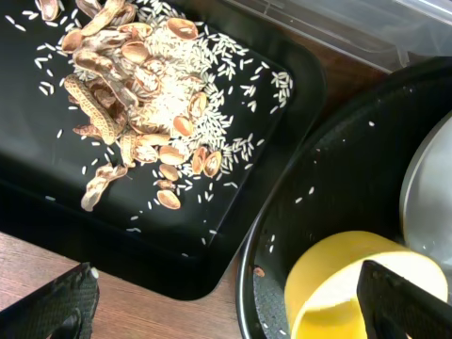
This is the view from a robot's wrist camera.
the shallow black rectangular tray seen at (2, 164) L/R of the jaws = Left
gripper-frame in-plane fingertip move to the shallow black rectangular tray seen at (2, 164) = Left 0.164 m and down 0.020 m
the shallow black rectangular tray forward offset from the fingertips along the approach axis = 0.128 m
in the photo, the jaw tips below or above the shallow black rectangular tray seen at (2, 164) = Below
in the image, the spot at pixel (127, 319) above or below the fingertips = Below
